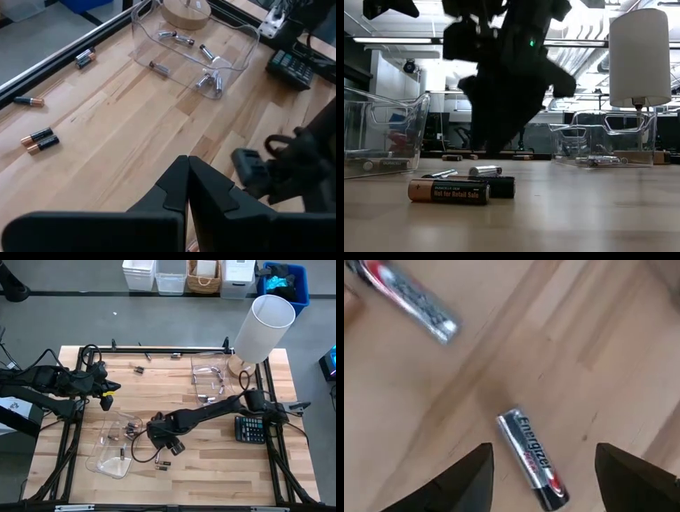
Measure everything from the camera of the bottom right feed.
**Question:** gripper aperture needed for the silvery battery at (534, 459)? Tell me briefly.
**Answer:** About 12mm, judging by the image.

**Question:** Actual length of the silvery battery at (534, 459), please. Tell me briefly.
**Answer:** around 50mm

**Question:** Range to the silvery battery at (534, 459)? Answer in a sentence.
**Answer:** The silvery battery at (534, 459) sits about 130mm away.

